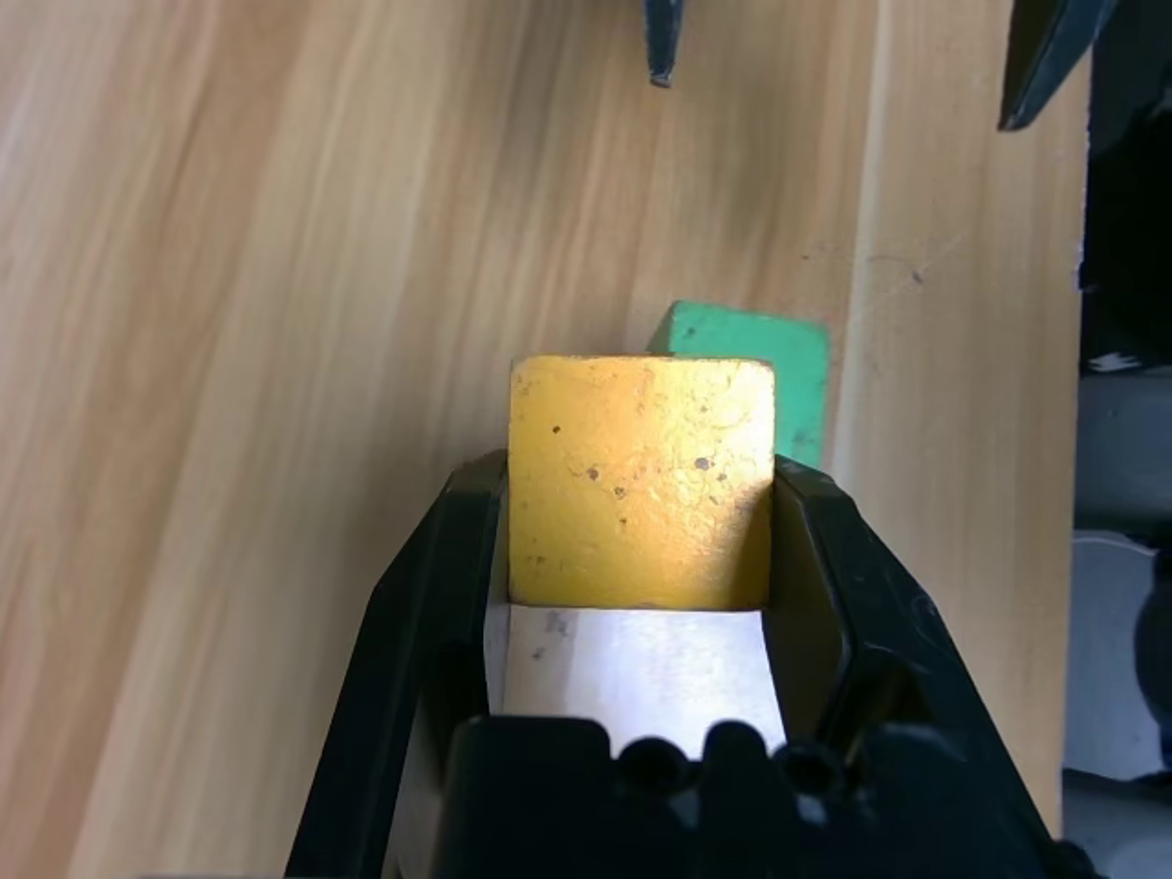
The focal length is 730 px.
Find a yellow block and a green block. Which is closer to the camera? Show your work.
Yellow block: pixel (641, 456), depth ≈ 10.8 cm
Green block: pixel (693, 330), depth ≈ 18.0 cm
Compare the depths: 10.8 < 18.0
Closer to the camera: yellow block
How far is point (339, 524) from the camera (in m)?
0.236
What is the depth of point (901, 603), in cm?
8.1
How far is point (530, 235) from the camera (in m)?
0.259
